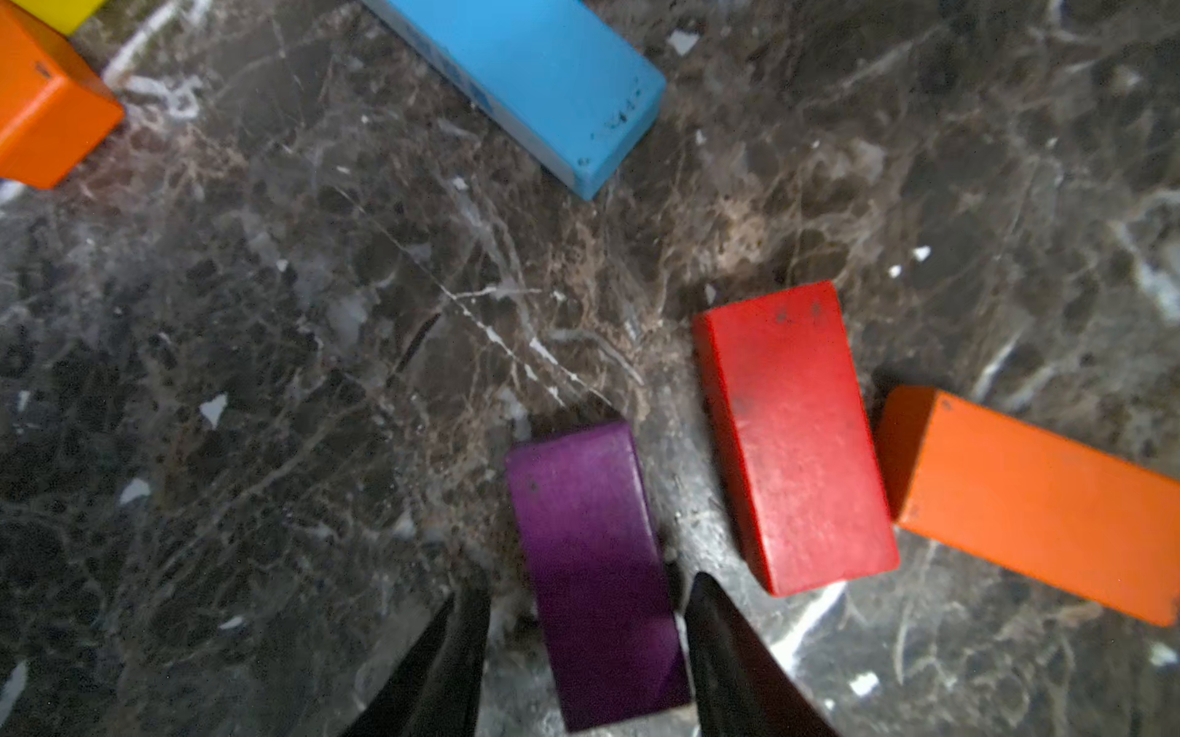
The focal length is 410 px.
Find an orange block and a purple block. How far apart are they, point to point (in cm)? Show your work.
Orange block: at (1041, 503), depth ≈ 8.9 cm
Purple block: at (594, 575), depth ≈ 8.8 cm
Difference across the image ≈ 9.7 cm
Depth difference = 8.9 - 8.8 = 0.1 cm
Distance = √(difference across the image² + depth difference²) = √(9.7² + 0.1²) = 9.7 cm
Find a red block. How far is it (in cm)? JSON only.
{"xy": [791, 434], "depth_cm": 8.9}
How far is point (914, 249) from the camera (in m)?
0.105
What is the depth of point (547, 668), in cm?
10.3
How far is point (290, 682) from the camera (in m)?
0.104
